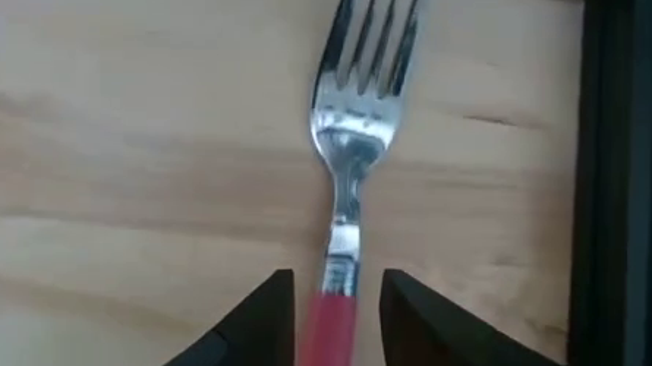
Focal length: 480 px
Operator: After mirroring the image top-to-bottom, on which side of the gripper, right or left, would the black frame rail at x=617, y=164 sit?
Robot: right
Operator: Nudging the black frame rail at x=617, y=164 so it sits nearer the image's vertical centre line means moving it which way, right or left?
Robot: left
